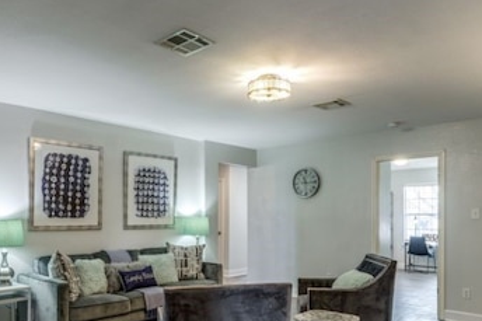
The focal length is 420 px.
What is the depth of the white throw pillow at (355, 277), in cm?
385.7
